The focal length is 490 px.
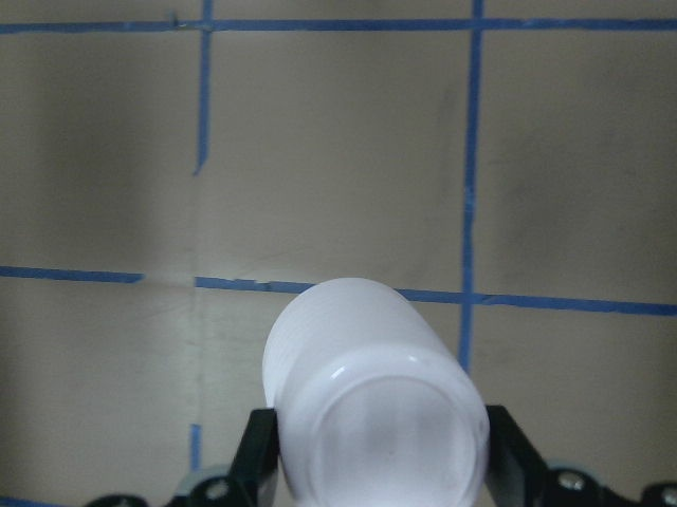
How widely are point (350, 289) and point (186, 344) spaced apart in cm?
35.1

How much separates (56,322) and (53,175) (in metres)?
0.149

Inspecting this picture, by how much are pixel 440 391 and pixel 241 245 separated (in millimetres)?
372

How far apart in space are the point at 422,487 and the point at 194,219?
15.78 inches

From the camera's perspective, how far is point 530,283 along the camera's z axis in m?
0.428

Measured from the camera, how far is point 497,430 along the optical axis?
0.138 metres

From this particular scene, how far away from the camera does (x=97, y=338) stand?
496 millimetres

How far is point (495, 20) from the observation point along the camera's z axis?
42.1 cm

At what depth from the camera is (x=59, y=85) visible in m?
0.490

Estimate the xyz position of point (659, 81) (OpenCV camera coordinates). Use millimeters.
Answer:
(259, -140, 397)

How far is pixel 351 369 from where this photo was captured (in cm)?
12.9

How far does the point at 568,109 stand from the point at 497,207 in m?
0.099

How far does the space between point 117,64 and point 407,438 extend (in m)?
0.489

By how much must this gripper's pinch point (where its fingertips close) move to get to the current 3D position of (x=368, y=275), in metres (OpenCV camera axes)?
(0.014, -0.038, 0.293)

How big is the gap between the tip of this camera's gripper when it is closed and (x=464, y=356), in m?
0.301

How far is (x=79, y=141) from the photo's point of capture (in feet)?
1.609

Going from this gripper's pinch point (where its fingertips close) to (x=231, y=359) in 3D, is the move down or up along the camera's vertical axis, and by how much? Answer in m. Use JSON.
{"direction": "down", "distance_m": 0.047}

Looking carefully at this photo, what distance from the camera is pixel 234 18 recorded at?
18.30 inches

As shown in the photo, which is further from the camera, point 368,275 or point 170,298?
point 170,298

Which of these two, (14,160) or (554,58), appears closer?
(554,58)

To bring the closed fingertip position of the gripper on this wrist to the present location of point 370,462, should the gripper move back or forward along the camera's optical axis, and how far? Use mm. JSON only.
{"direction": "back", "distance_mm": 31}

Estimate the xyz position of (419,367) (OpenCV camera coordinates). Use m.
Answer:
(0.021, 0.030, 0.129)

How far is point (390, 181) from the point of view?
1.480ft

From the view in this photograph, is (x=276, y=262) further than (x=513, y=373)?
Yes

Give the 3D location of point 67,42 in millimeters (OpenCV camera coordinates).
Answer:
(-273, -210, 488)
